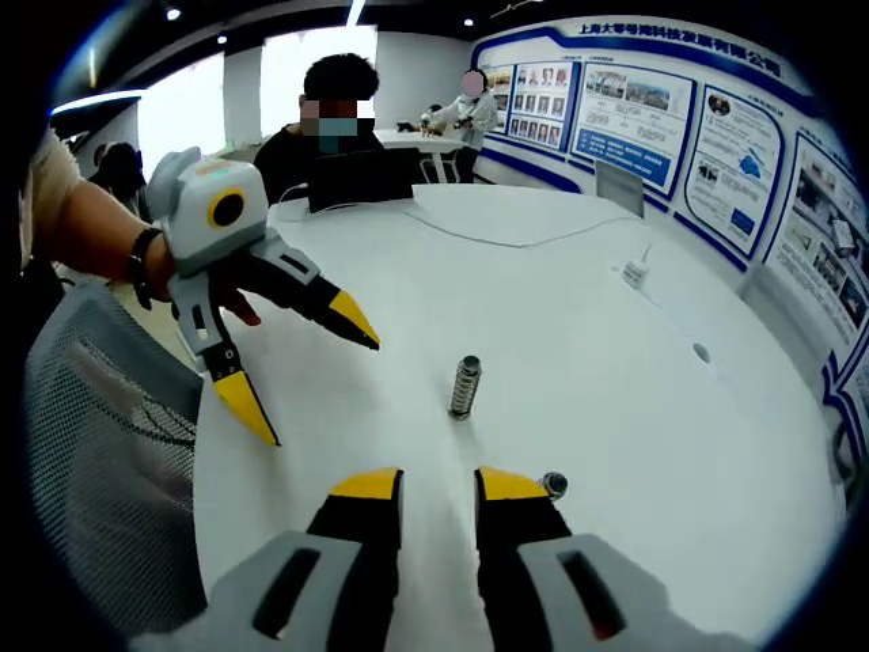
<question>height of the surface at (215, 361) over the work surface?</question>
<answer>Its height is 77 mm.</answer>
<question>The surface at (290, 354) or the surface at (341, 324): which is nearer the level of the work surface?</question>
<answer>The surface at (290, 354) is lower.</answer>
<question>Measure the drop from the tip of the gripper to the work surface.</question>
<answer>The drop is 58 mm.</answer>
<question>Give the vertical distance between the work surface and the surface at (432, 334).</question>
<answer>Its height is 0 mm.</answer>
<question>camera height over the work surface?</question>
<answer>It's 188 mm up.</answer>
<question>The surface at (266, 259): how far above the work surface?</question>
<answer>Its height is 99 mm.</answer>
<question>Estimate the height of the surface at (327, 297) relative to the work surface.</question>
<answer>Its height is 72 mm.</answer>
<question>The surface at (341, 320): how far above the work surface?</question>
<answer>Its height is 60 mm.</answer>
